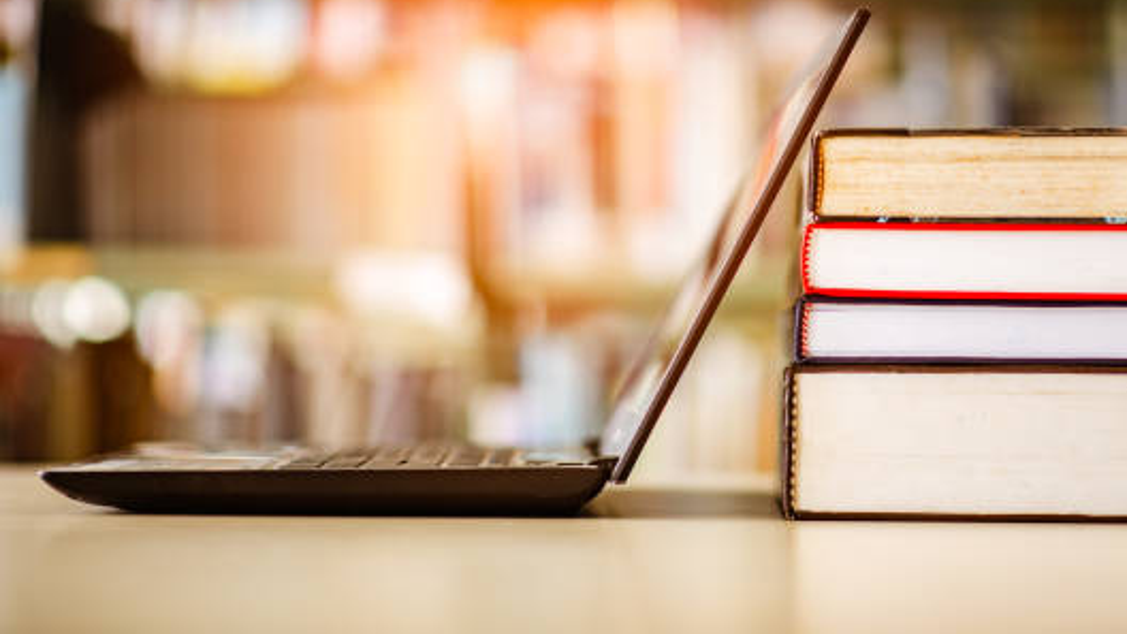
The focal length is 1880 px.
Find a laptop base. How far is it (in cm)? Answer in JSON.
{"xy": [336, 485], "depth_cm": 78.5}
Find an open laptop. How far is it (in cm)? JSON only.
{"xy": [470, 464], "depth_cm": 80.3}
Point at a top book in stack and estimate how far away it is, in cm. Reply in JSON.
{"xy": [978, 176], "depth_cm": 80.5}
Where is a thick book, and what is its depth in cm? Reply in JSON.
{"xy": [1021, 445], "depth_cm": 78.8}
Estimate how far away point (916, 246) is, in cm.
80.5
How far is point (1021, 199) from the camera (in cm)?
80.4
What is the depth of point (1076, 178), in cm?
80.3
